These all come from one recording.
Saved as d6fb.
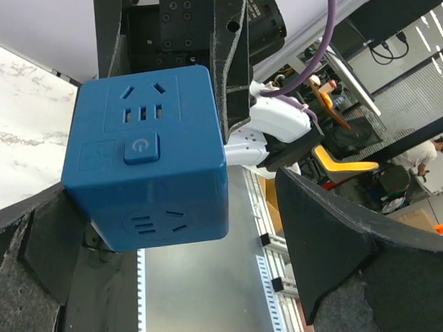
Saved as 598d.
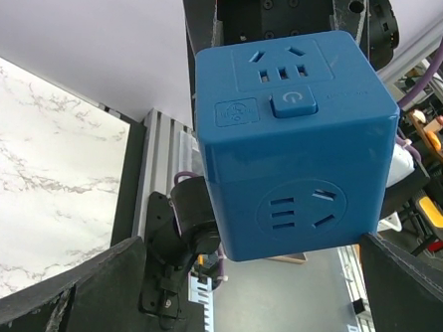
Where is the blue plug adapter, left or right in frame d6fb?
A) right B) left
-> B
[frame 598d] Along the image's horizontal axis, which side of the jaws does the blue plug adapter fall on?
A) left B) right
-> B
